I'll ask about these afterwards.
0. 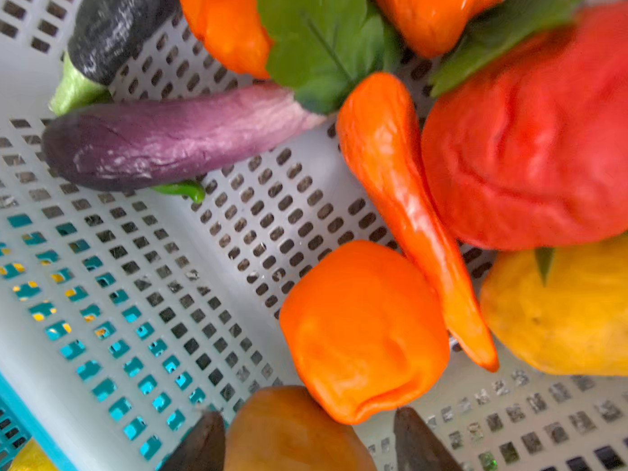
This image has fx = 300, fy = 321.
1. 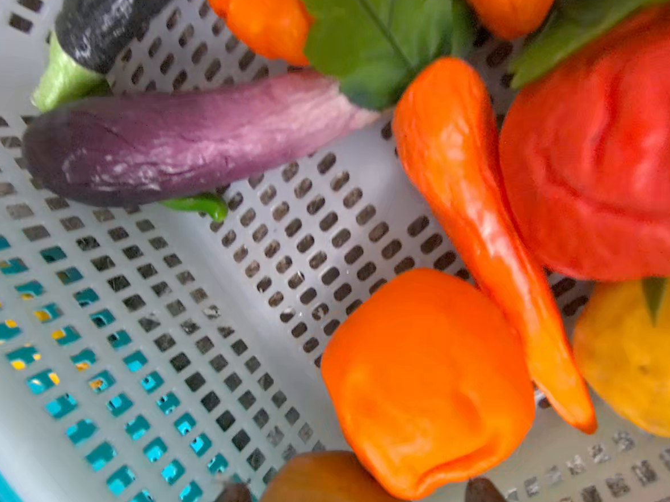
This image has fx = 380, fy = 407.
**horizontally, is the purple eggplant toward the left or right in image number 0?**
left

